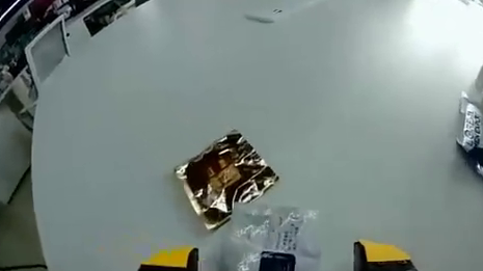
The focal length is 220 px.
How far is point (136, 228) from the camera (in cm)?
14.1
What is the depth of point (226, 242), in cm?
13.4
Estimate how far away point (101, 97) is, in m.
0.249
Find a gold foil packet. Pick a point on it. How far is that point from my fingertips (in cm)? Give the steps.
Where the fingertips would meet: pixel (266, 229), depth ~ 12.4 cm
Gold foil packet: pixel (229, 173), depth ~ 16.2 cm
Forward = object depth - fingertip depth = 16.2 - 12.4 = 3.8 cm
Right of the fingertips ~ -2.9 cm
Down from the fingertips ~ -2.9 cm
Total distance = sqrt(forward**2 + right**2 + down**2) = sqrt(3.8**2 + (-2.9)**2 + (-2.9)**2) = 5.6 cm
